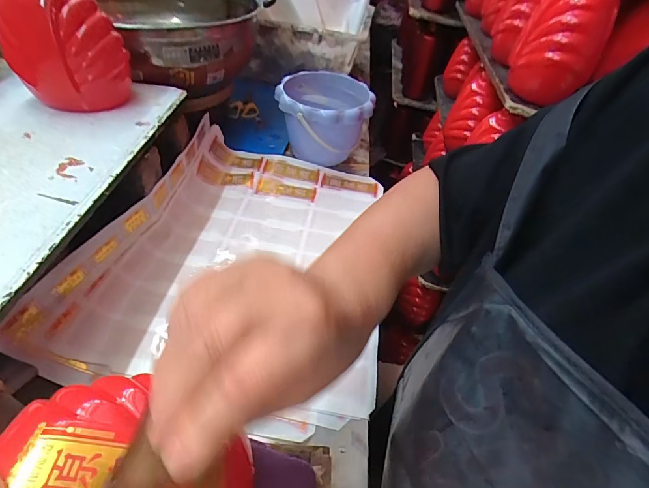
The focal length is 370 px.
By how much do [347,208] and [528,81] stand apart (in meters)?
0.289

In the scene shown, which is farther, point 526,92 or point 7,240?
point 526,92

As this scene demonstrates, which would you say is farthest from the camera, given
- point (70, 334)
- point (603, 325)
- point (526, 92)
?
point (526, 92)

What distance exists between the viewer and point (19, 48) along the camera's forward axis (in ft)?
1.267

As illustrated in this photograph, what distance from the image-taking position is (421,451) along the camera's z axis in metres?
0.228

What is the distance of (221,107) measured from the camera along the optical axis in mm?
663

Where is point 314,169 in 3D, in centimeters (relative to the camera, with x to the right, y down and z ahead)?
(-1.8, -13.1, 65.1)

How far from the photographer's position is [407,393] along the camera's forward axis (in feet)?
0.891

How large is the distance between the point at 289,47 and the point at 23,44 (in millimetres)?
583

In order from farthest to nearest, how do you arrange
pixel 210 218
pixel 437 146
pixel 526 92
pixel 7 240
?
pixel 437 146 > pixel 210 218 > pixel 526 92 > pixel 7 240

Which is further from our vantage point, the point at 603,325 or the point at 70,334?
the point at 70,334

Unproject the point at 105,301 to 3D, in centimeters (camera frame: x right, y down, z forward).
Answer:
(-23.5, 6.1, 39.9)

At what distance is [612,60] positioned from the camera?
1.402 feet

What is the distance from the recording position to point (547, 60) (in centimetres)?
43.2

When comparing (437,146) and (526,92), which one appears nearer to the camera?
(526,92)

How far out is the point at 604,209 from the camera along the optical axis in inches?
7.93

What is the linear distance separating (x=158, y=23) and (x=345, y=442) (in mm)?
754

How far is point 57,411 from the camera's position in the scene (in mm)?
187

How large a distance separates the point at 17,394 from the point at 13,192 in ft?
0.593

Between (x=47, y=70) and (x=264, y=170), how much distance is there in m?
0.304

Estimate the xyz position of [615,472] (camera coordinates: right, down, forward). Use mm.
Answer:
(119, 93, 152)

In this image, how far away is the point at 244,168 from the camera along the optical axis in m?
0.629

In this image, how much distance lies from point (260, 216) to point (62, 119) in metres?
0.260
